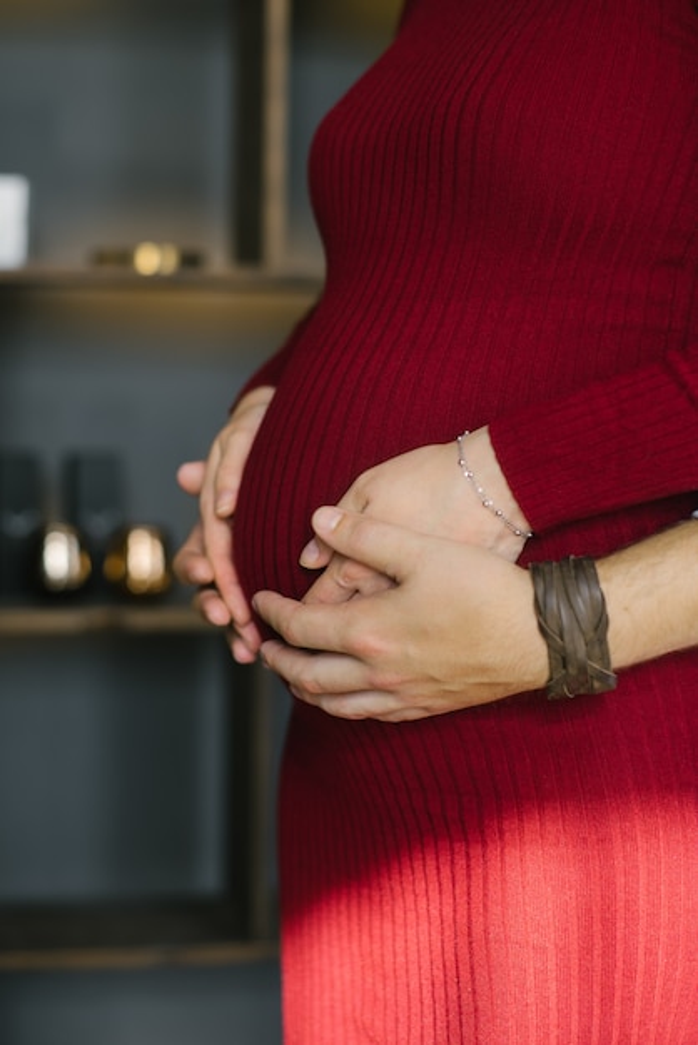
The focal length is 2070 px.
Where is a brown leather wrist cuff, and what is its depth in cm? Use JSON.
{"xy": [573, 626], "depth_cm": 98.3}
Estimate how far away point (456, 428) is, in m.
1.06
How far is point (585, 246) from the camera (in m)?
1.06
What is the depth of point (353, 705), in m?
1.04
